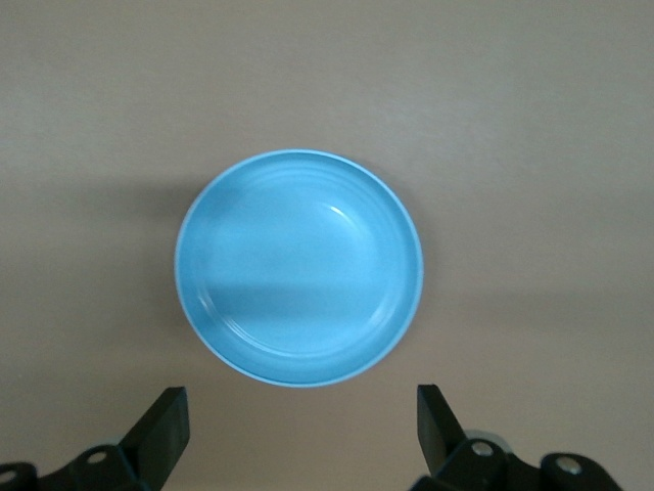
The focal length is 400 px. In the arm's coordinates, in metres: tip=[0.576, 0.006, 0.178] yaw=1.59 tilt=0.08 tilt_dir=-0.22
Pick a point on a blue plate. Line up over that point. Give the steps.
Blue plate: pixel (298, 256)
Spot straight below the gripper: (318, 278)
Error right in the picture ≈ -0.017 m
Error up in the picture ≈ 0.018 m
Picture right, in the arm's axes = (cos(yaw), sin(yaw)) = (cos(1.59), sin(1.59)) = (-0.019, 1.000)
Picture up, in the arm's axes = (-sin(yaw), cos(yaw)) = (-1.000, -0.019)
Move = error right * picture right + error up * picture up = -0.017 * (-0.019, 1.000) + 0.018 * (-1.000, -0.019) = (-0.018, -0.017) m
Target = tip + move = (0.576, 0.006) + (-0.018, -0.017) = (0.558, -0.011) m
Length of the move = sqrt((-0.018)^2 + (-0.017)^2) = 0.025 m
Lined up before the move (within 0.02 m)? 0.025 >= 0.02, so no
